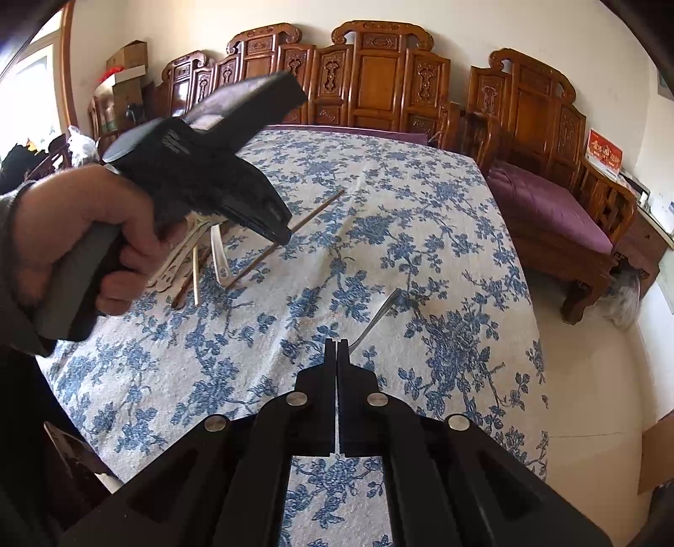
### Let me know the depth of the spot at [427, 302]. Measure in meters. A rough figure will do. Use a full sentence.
From where the picture was taken, the spot at [427, 302] is about 0.23 m away.

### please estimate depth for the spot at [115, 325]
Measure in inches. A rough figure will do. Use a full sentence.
Seen from the camera, the spot at [115, 325] lies at a depth of 8 in.

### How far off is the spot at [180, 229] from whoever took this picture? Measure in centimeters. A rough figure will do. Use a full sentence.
From the viewpoint of this photo, the spot at [180, 229] is 14 cm away.

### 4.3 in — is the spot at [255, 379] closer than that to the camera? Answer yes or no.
no

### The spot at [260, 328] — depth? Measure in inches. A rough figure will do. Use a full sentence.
The distance between the lens and the spot at [260, 328] is 8 in.

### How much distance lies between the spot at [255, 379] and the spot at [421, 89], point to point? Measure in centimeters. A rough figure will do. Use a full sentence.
A string stretched from the spot at [255, 379] to the spot at [421, 89] would measure 136 cm.

